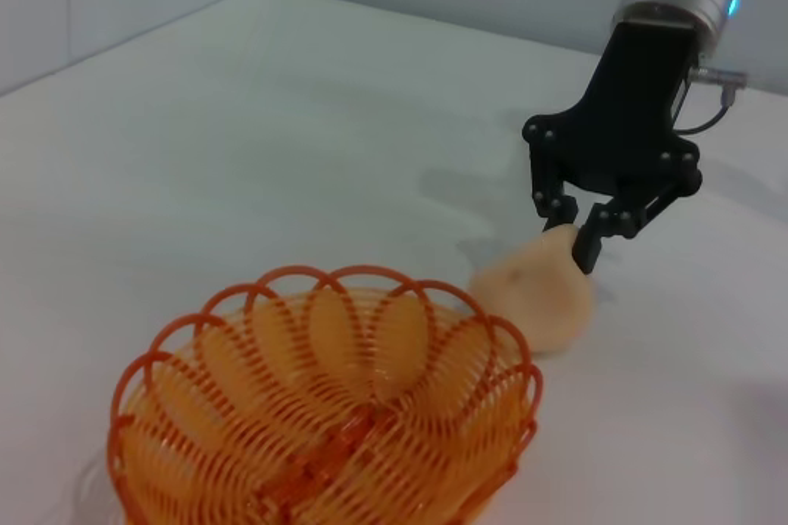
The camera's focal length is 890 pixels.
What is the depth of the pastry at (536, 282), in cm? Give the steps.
True size ≈ 5.1 cm
Opposite edges: (516, 250), (573, 342)
Size in pixels = √((573 - 516)² + (342 - 250)²) = 108 px
Distance from the camera = focal length · true size / size in pixels = 890 · 5.1 / 108 = 42.0 cm
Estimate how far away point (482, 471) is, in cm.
34.7
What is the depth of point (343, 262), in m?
0.496
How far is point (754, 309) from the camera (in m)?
0.510
